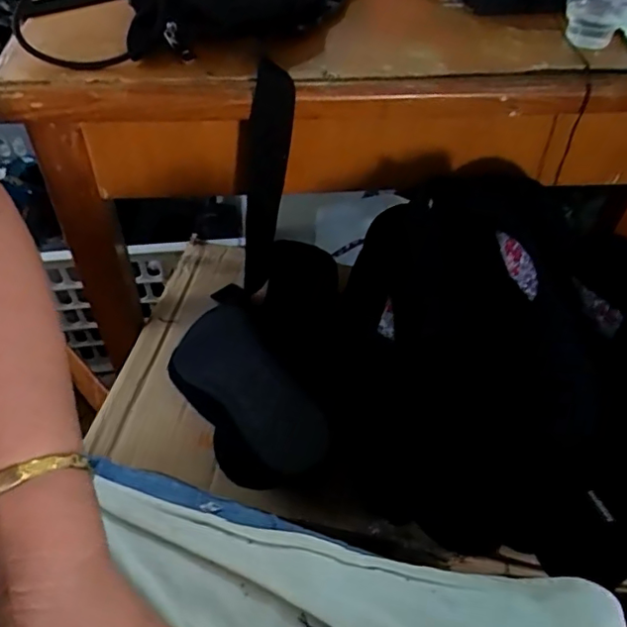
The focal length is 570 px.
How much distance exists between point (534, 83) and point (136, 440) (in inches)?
18.67

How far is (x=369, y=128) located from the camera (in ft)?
1.493

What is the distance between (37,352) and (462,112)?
358 millimetres

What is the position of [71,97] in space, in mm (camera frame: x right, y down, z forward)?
(-174, -155, 403)

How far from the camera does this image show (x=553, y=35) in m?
0.496

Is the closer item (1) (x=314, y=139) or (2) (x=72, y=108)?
(2) (x=72, y=108)

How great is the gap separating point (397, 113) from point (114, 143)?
0.741 ft

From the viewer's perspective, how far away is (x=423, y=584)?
336mm

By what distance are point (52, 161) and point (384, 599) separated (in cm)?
40.8

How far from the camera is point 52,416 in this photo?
268mm

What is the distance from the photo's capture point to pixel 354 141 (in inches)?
18.35

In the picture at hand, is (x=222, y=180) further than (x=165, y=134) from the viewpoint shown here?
Yes

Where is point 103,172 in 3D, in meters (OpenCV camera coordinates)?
(-0.178, -0.120, 0.479)

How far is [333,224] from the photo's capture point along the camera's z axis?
3.583 ft

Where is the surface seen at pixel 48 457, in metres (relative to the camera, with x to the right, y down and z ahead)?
(-0.118, 0.064, 0.257)

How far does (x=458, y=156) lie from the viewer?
51.3 centimetres

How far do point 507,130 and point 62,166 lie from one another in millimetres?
373

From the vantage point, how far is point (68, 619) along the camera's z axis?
0.745 feet

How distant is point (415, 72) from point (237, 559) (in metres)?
0.367

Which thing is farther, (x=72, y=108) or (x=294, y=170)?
(x=294, y=170)

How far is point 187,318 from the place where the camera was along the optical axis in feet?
2.053

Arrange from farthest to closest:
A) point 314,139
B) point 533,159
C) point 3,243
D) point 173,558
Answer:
point 533,159, point 314,139, point 173,558, point 3,243

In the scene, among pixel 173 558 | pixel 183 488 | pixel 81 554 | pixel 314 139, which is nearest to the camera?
pixel 81 554
